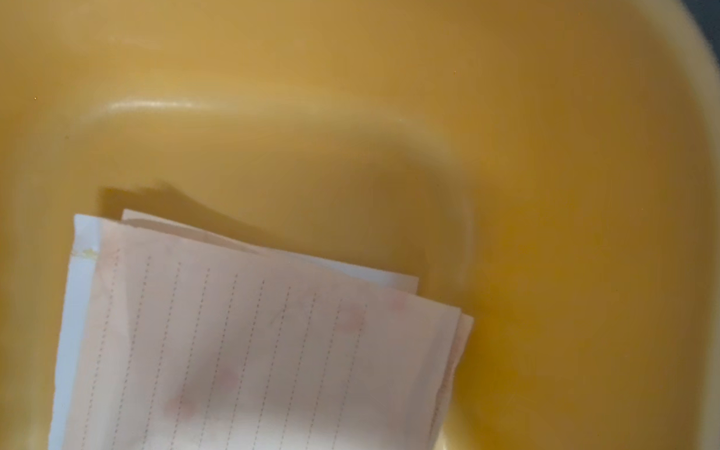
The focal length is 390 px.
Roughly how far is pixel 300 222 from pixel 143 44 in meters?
0.057

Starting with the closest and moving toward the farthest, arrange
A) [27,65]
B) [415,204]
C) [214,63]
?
[27,65]
[214,63]
[415,204]

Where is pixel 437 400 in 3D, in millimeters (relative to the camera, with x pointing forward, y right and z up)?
(120, 23, -50)

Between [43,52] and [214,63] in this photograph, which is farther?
[214,63]

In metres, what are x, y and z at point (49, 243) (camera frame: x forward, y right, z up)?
(0.094, -0.084, -0.004)

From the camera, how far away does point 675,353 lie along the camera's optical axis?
0.079 m

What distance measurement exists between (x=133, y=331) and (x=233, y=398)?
0.034 m

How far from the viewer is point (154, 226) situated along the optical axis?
0.336 ft

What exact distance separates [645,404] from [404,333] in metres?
0.055

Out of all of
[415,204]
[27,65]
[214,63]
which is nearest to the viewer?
[27,65]

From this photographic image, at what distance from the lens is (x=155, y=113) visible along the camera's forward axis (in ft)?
0.336

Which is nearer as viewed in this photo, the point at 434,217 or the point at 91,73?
the point at 91,73

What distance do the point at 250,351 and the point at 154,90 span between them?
7.2cm

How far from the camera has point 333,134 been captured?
0.379 feet

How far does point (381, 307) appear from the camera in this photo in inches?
4.59

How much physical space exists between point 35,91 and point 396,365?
116 mm

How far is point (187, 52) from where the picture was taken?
0.309 feet

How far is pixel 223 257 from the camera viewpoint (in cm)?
10.6

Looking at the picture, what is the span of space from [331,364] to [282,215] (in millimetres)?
43

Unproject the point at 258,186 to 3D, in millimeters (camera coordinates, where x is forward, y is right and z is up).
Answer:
(111, -30, 10)

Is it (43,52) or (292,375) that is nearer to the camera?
(43,52)

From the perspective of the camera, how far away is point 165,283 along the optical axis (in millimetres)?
102

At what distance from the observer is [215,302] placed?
4.15 inches
